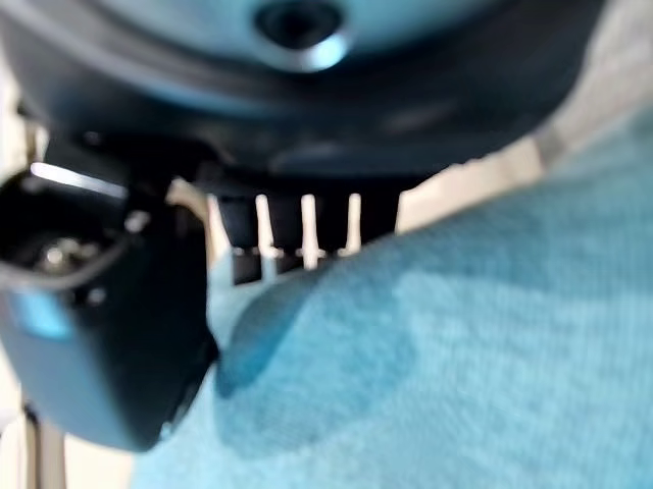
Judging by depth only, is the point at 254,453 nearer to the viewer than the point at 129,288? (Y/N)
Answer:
N.
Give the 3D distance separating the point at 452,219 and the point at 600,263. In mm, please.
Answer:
Approx. 32 mm.
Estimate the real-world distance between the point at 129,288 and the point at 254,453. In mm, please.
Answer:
Approx. 56 mm.
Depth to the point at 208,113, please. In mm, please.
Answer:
Approx. 51 mm.
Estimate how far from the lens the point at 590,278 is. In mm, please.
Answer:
Approx. 65 mm.
